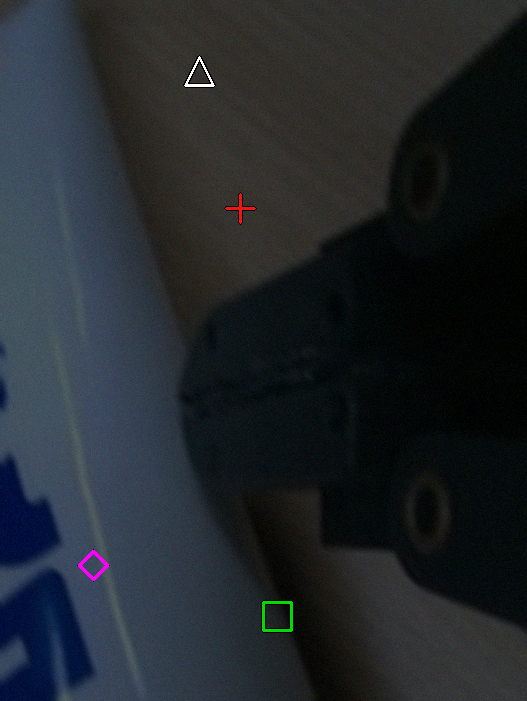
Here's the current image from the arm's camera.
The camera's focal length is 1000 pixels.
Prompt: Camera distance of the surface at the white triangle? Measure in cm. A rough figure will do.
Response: 13 cm

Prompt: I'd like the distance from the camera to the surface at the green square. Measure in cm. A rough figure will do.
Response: 10 cm

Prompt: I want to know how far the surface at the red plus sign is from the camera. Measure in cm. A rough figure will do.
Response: 13 cm

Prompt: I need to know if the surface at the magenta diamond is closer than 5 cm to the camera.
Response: No

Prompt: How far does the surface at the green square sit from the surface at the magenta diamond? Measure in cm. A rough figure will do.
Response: 2 cm

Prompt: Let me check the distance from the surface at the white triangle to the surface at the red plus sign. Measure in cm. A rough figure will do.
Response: 2 cm

